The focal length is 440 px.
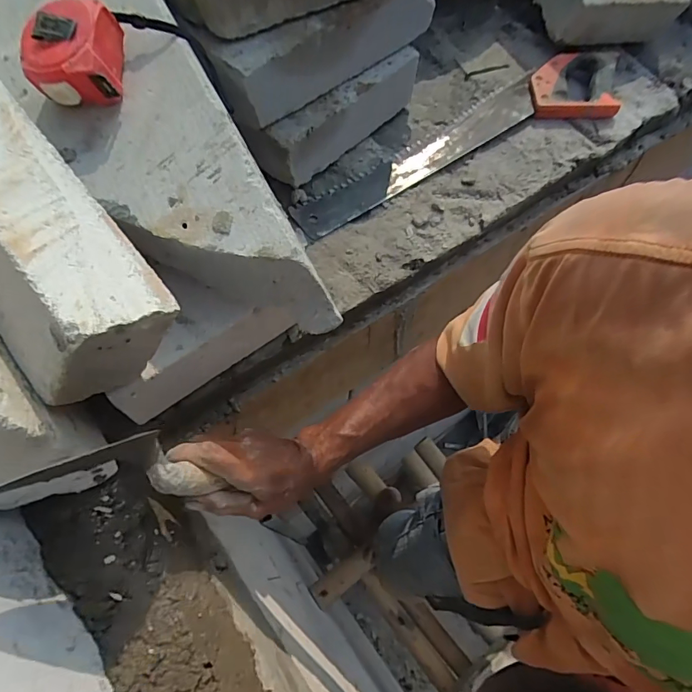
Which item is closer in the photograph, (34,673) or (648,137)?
(34,673)

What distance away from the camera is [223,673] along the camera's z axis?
1.195ft

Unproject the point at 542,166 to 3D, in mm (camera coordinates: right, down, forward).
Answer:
(282, -258, 640)

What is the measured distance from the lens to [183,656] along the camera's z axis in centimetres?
35.4

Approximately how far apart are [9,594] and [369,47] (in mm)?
660

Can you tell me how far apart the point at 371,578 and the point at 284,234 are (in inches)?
52.59

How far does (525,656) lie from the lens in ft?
1.569

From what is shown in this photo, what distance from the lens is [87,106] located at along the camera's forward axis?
382 mm

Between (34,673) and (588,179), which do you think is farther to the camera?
(588,179)

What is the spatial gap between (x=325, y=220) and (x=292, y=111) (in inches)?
5.20

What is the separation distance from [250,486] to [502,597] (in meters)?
0.301

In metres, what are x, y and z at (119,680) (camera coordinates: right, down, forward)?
(-0.176, 0.260, 0.345)

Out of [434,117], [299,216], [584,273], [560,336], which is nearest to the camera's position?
[584,273]

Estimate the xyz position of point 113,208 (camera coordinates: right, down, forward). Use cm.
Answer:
(-18.9, -11.2, 36.3)

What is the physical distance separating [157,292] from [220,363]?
0.155 meters

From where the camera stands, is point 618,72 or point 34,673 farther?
point 618,72

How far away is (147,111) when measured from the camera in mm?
378

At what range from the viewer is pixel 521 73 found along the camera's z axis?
0.720m

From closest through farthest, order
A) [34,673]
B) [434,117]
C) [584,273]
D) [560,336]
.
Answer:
[584,273] → [560,336] → [34,673] → [434,117]

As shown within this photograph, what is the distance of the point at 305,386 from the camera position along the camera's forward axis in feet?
1.948

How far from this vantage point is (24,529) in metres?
0.363

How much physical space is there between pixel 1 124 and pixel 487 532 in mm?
578

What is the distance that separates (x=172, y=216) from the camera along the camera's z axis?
349 millimetres
